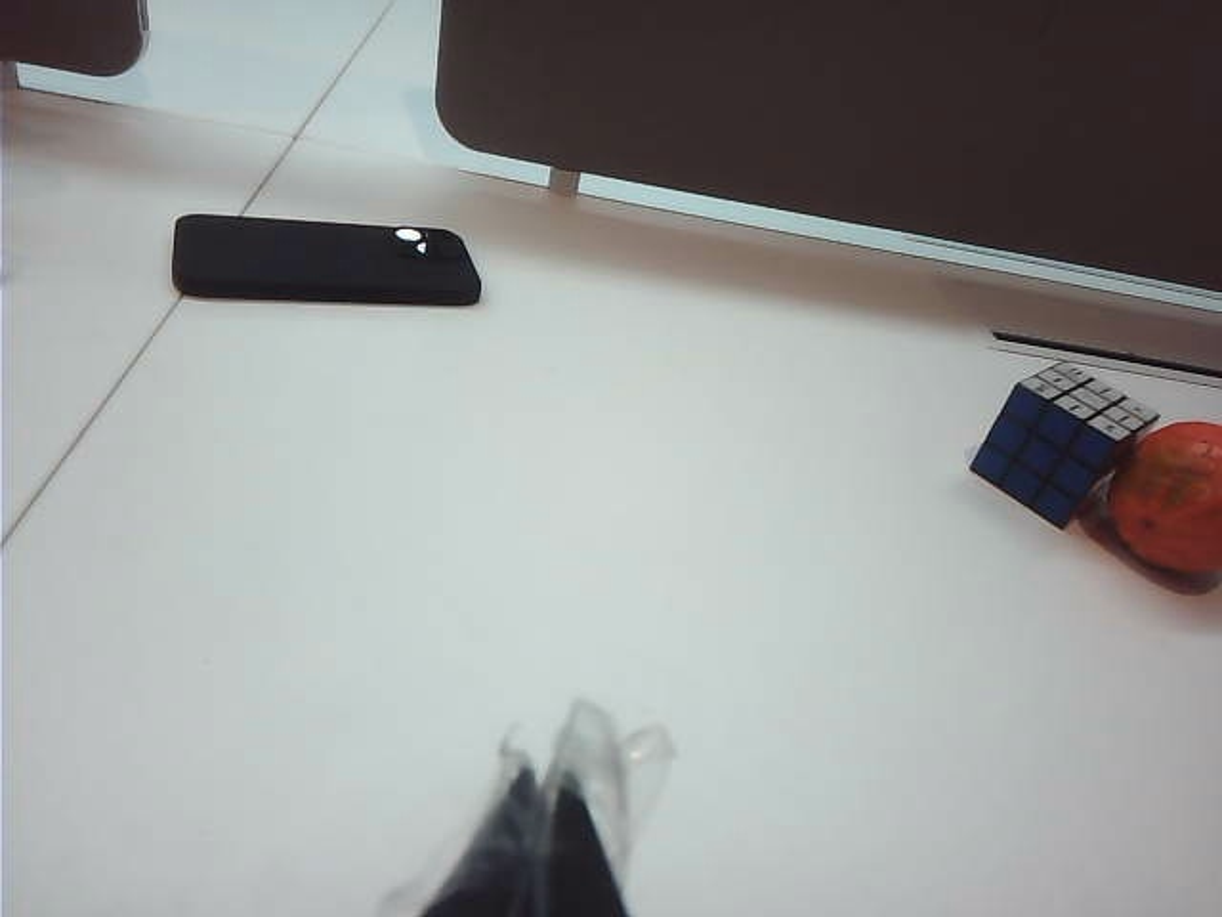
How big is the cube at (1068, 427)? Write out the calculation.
True size ≈ 7.6 cm
Edge pixels: (1020, 500), (1099, 381)
Size in the image = √((1099 - 1020)² + (500 - 381)²) = 143 px
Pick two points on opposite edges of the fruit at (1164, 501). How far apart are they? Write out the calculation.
True size ≈ 6.8 cm
Edge pixels: (1164, 426), (1164, 566)
Size in the image = 566 - 426 = 140 px
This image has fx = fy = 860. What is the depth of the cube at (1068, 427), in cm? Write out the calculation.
Distance from the camera = focal length × true size / size in the image = 860 × 7.6 / 143 = 45.7 cm
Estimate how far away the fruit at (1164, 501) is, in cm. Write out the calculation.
Distance from the camera = focal length × true size / size in the image = 860 × 6.8 / 140 = 41.8 cm
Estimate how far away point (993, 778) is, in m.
0.315
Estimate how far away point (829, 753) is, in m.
0.308
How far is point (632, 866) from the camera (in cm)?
25.9
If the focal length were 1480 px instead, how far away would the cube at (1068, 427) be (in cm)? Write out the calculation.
Distance from the camera = focal length × true size / size in the image = 1480 × 7.6 / 143 = 78.7 cm
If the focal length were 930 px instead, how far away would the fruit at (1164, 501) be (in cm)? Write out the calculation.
Distance from the camera = focal length × true size / size in the image = 930 × 6.8 / 140 = 45.2 cm
